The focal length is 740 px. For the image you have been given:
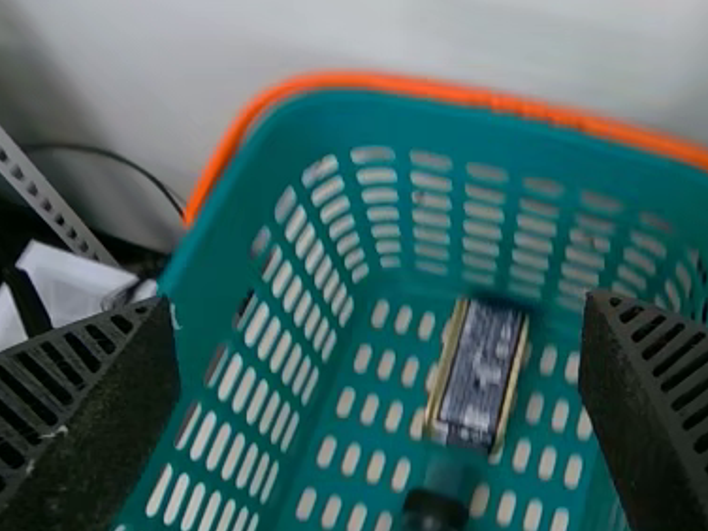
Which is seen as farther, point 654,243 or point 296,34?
point 296,34

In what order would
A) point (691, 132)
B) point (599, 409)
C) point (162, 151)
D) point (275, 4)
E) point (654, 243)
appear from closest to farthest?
point (599, 409) < point (654, 243) < point (691, 132) < point (275, 4) < point (162, 151)

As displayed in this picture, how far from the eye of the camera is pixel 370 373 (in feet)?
1.680

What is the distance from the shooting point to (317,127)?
1.338ft

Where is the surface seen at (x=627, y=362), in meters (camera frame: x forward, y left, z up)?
(0.105, -0.041, -0.014)

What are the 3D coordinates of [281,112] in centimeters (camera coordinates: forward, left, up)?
(39.1, 3.6, 7.9)

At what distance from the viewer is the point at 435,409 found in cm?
43.9

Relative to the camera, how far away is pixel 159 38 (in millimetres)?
614

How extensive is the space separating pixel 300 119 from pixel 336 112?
0.77 inches

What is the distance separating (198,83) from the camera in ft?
2.105

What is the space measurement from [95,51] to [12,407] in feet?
2.063

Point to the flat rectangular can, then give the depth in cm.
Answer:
[481,375], 44.2 cm

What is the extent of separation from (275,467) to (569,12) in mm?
329

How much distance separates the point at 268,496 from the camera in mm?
467

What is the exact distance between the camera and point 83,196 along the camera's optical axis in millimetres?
959

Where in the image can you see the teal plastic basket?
[466, 140]

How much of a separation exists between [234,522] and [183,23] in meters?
0.370

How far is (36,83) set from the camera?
763mm

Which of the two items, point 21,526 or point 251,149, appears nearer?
point 21,526
